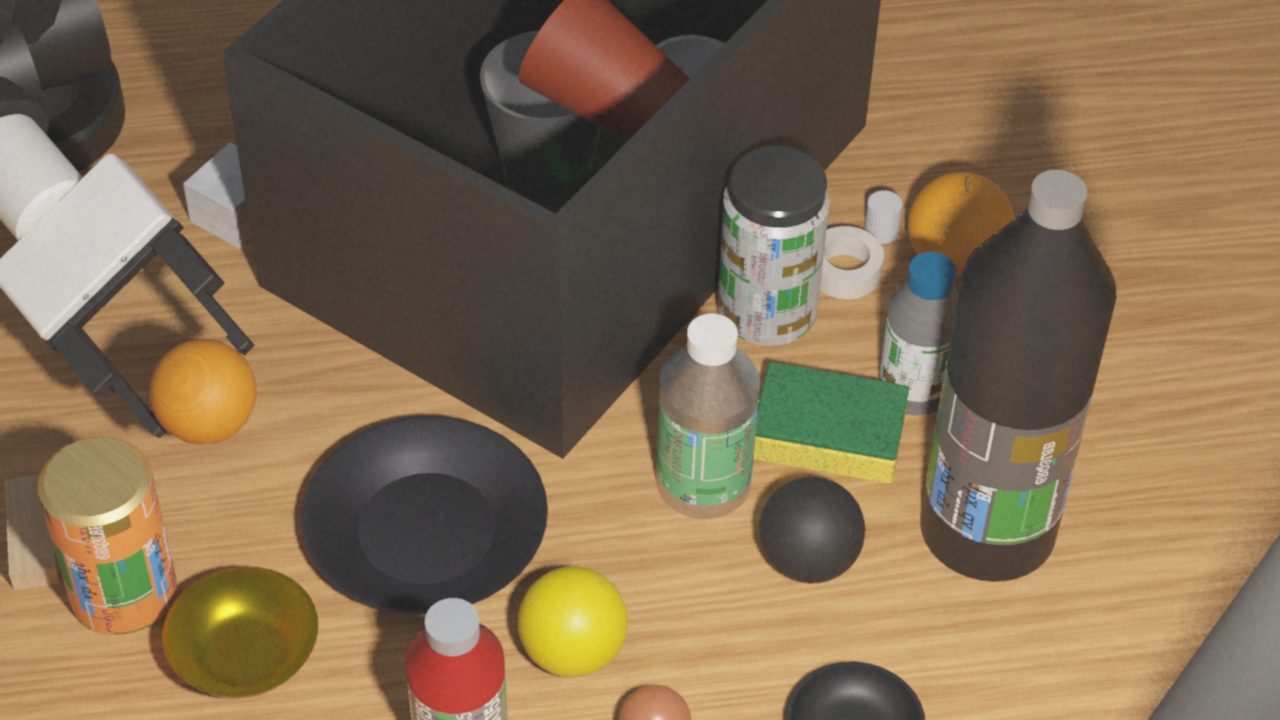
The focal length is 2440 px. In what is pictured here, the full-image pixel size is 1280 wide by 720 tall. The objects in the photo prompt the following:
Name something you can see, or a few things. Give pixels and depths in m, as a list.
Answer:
- bottle (921,331): 1.559 m
- cup (533,142): 1.684 m

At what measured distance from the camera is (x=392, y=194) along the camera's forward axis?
150.8 centimetres

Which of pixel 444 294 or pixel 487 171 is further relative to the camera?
pixel 487 171

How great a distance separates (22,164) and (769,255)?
1.587ft

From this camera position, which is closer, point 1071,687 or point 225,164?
point 1071,687

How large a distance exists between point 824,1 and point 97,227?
496 millimetres

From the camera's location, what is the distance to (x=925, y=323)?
155.6 cm

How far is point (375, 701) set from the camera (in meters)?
1.474

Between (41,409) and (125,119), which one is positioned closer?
(41,409)

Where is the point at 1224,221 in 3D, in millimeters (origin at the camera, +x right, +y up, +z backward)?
(417, 99, -1740)

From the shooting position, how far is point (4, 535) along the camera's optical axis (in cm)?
154.9

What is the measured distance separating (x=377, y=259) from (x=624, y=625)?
29.5 centimetres

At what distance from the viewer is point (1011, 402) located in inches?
55.18

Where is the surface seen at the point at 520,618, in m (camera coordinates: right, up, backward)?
(-0.072, -0.155, -1.463)

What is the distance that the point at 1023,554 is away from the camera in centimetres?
151.9

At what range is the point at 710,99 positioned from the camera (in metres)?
1.526

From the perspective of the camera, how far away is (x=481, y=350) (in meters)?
1.566

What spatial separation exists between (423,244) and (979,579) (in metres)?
0.408
